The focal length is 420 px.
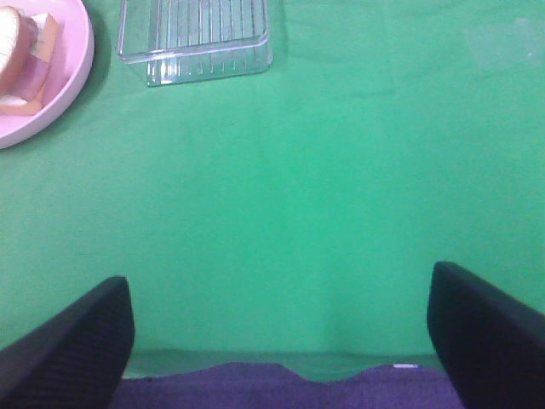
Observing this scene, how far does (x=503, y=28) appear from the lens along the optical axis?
1.267ft

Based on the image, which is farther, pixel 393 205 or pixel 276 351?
pixel 393 205

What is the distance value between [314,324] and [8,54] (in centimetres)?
35.3

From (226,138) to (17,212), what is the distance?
0.624ft

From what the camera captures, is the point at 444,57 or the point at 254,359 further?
the point at 444,57

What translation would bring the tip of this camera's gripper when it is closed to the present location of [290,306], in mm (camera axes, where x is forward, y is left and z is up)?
(196, -14, -56)

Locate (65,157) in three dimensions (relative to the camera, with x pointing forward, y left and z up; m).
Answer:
(0.387, 0.186, 0.028)

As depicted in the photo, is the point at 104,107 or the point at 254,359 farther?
the point at 104,107

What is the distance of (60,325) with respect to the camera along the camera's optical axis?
90mm

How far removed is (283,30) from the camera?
413 millimetres

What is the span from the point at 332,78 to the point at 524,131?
0.535 ft

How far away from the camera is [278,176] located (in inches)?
14.07

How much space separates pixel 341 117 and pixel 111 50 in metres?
0.239

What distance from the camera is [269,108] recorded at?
1.257ft

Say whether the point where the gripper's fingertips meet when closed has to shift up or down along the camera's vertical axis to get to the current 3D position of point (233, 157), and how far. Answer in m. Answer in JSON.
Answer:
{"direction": "up", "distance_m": 0.059}

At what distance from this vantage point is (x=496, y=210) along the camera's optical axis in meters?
0.327

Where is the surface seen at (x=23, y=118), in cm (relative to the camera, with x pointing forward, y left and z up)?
(40.1, 23.2, 6.5)

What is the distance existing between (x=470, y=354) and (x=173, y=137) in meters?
0.325

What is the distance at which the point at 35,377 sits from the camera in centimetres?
7.5

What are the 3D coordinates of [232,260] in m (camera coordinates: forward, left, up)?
(0.335, 0.032, -0.056)

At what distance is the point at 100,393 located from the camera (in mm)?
100

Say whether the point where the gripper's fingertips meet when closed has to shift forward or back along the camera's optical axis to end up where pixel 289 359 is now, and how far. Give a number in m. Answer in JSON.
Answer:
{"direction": "forward", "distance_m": 0.183}

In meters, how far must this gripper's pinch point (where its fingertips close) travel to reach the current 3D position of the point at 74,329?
0.052

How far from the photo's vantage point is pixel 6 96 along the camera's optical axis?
1.261 ft

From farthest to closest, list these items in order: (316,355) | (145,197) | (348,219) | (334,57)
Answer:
(334,57) > (145,197) > (348,219) > (316,355)

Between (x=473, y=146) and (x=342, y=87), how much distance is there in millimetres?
120

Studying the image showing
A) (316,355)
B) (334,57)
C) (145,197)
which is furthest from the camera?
(334,57)
